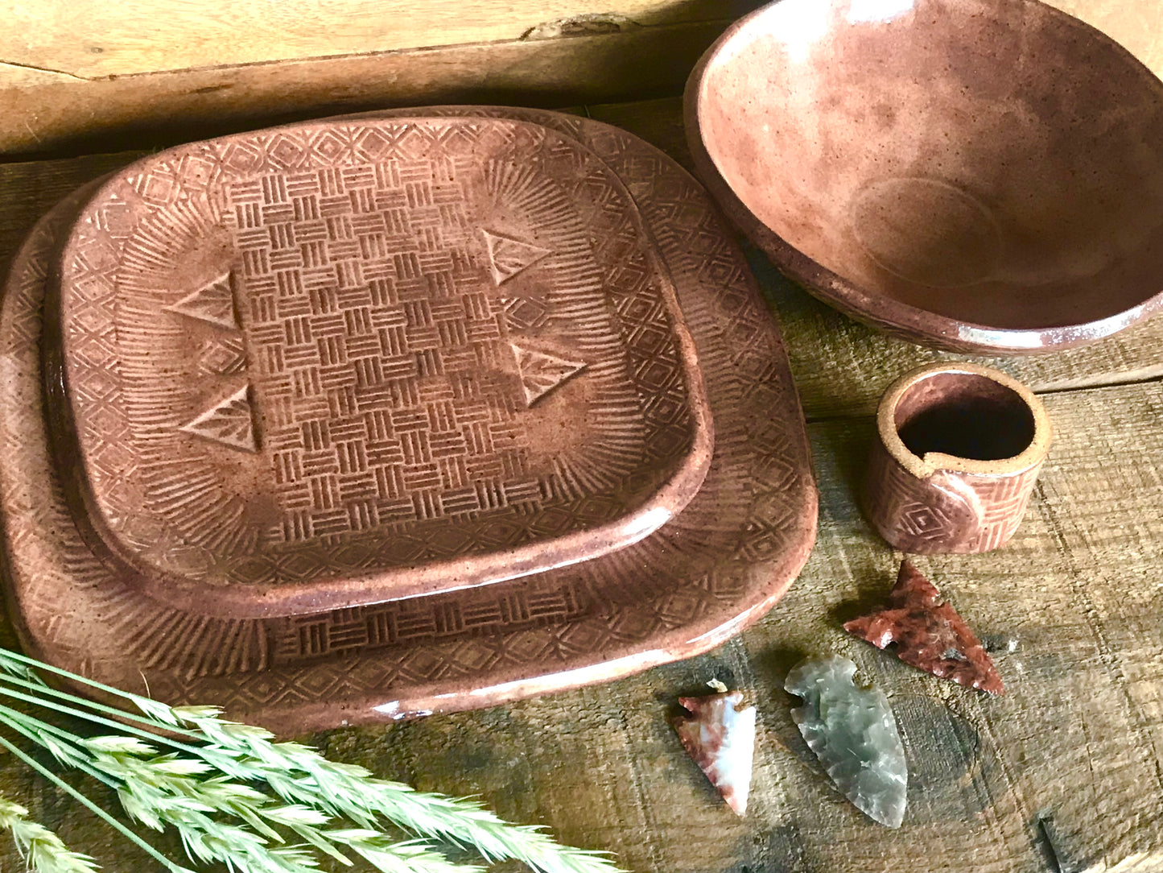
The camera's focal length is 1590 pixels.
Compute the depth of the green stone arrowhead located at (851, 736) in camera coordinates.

412 mm

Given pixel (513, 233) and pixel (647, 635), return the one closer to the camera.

pixel (647, 635)

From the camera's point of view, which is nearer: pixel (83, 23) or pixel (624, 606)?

pixel (624, 606)

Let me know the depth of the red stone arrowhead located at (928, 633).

428 mm

